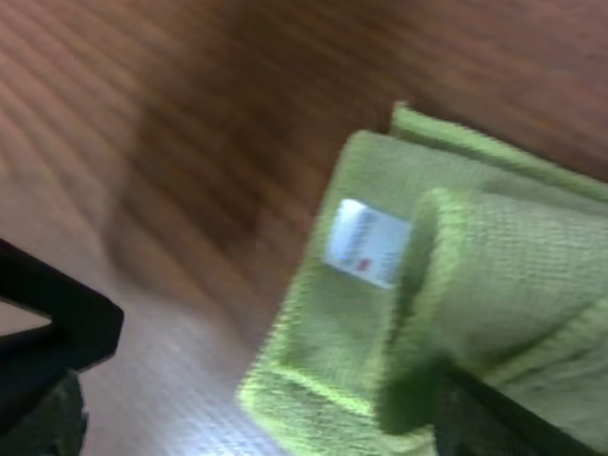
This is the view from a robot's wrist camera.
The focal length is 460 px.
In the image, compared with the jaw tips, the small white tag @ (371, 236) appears higher.
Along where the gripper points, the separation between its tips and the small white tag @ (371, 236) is 5.2 centimetres.
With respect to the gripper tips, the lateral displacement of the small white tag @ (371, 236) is 3.5 centimetres right.
